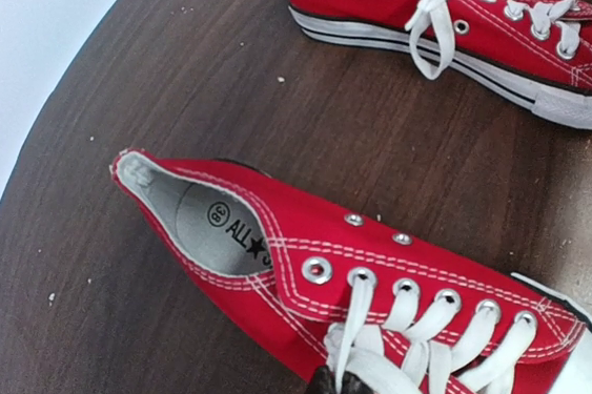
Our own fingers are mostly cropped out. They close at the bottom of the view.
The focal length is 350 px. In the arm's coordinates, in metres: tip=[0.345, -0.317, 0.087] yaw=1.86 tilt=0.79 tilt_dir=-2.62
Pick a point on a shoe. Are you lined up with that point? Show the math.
Shoe: at (558, 56)
Spot straight below the gripper: (372, 355)
Gap right in the picture ~ 0.103 m
Gap up in the picture ~ 0.130 m
Picture right, in the arm's axes = (cos(yaw), sin(yaw)) = (cos(1.86), sin(1.86)) = (-0.285, 0.958)
Picture up, in the arm's axes = (-sin(yaw), cos(yaw)) = (-0.958, -0.285)
Move = gap right * picture right + gap up * picture up = 0.103 * (-0.285, 0.958) + 0.130 * (-0.958, -0.285) = (-0.154, 0.062) m
New position = tip + move = (0.345, -0.317) + (-0.154, 0.062) = (0.191, -0.255) m
Length of the move = sqrt((-0.154)**2 + 0.062**2) = 0.166 m
Lined up (within 0.02 m)? 0.166 >= 0.02, so no
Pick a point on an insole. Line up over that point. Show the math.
Insole: at (219, 231)
Spot straight below the gripper: (372, 355)
Gap right in the picture ~ -0.076 m
Gap up in the picture ~ 0.061 m
Picture right, in the arm's axes = (cos(yaw), sin(yaw)) = (cos(1.86), sin(1.86)) = (-0.285, 0.958)
Picture up, in the arm's axes = (-sin(yaw), cos(yaw)) = (-0.958, -0.285)
Move = gap right * picture right + gap up * picture up = -0.076 * (-0.285, 0.958) + 0.061 * (-0.958, -0.285) = (-0.037, -0.090) m
New position = tip + move = (0.345, -0.317) + (-0.037, -0.090) = (0.308, -0.407) m
Length of the move = sqrt((-0.037)**2 + (-0.090)**2) = 0.097 m
Lined up before moving (within 0.02 m)? 0.097 >= 0.02, so no
